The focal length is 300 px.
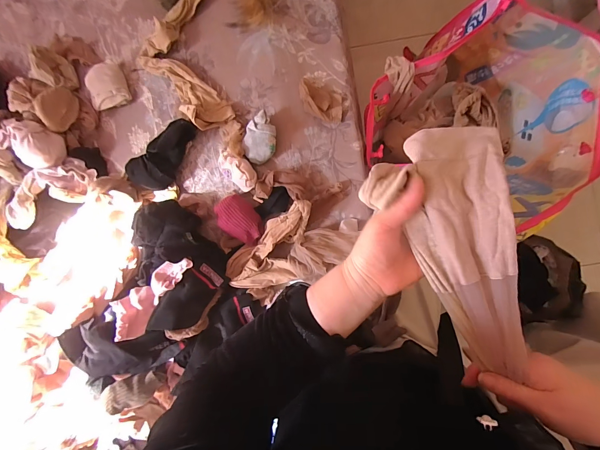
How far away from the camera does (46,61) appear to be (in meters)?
0.556

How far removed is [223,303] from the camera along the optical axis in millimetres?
485

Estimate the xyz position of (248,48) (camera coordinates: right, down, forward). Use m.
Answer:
(-0.093, -0.323, 0.564)

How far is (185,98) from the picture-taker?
1.800ft

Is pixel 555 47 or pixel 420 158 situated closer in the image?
pixel 420 158

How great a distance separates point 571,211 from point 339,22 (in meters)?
0.926

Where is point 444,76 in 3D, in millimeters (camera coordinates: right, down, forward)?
(383, -392, 788)

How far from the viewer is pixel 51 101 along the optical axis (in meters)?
0.516

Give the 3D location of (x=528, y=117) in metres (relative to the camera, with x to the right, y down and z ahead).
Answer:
(0.546, -0.255, 0.696)

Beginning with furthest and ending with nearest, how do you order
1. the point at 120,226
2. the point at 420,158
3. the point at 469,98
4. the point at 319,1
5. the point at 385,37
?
the point at 385,37, the point at 469,98, the point at 319,1, the point at 120,226, the point at 420,158

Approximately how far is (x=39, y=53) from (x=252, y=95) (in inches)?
14.68

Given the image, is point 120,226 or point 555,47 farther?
point 555,47

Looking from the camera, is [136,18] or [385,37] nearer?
[136,18]

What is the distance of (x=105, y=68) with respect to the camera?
0.551 metres

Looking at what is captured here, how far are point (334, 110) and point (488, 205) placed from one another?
1.240 ft

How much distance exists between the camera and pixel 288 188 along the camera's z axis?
0.519m

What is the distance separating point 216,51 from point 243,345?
526 mm

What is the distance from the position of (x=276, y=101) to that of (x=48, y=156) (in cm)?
38.4

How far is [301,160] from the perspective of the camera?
551 millimetres

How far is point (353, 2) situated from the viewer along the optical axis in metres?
1.108

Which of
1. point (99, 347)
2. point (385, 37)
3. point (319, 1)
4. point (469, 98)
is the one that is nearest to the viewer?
point (99, 347)

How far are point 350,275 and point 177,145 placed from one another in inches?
15.93

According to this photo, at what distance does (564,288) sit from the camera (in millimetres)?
712
